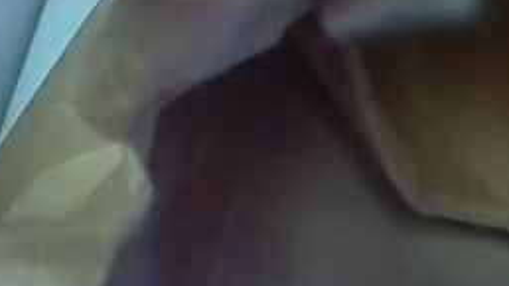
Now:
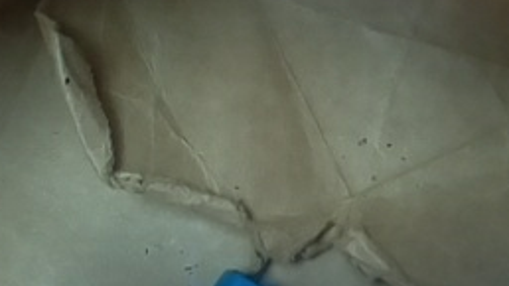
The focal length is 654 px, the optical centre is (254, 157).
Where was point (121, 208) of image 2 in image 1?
[388, 240]
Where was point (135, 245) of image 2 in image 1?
[413, 280]
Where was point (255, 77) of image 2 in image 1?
[508, 79]
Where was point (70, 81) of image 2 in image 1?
[368, 97]
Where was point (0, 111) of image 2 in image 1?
[231, 150]
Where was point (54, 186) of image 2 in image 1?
[308, 226]
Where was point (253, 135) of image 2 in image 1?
out of view
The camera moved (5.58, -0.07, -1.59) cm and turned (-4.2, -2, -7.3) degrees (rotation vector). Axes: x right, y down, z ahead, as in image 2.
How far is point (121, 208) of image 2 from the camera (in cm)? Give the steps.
Same point in image 1: (388, 240)
Lens distortion: small
Without the rotation = (388, 240) rotated by (4.2, 2, 7.3) degrees = (402, 210)
Parallax in x = 402 − 121 = 281 px
Pixels from centre = 402 − 254 = 148 px
Depth = (focal length × move right − pixels from centre × move ahead) / parallax = (654 × 5.58 − 148 × (-1.59)) / 281 = (3649.32 − (-235.32)) / 281 = 3884.64 / 281 = 13.8 cm
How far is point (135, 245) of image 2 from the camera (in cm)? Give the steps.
Same point in image 1: (413, 280)
Lens distortion: small
Without the rotation = (413, 280) rotated by (4.2, 2, 7.3) degrees = (421, 252)
Parallax in x = 421 − 135 = 286 px
Pixels from centre = 421 − 254 = 167 px
Depth = (focal length × move right − pixels from centre × move ahead) / parallax = (654 × 5.58 − 167 × (-1.59)) / 286 = (3649.32 − (-265.53)) / 286 = 3914.85 / 286 = 13.7 cm
